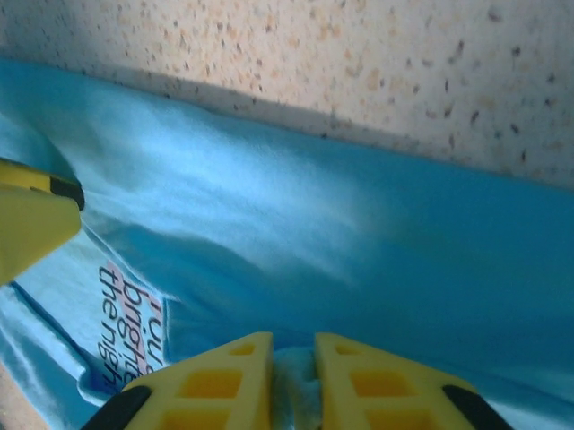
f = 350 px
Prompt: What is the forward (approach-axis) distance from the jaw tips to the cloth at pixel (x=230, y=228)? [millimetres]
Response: 51

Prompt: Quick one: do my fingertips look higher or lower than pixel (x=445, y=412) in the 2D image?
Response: higher

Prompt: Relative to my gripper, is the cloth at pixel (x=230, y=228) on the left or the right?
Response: left

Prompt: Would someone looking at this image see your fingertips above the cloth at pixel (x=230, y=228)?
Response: no

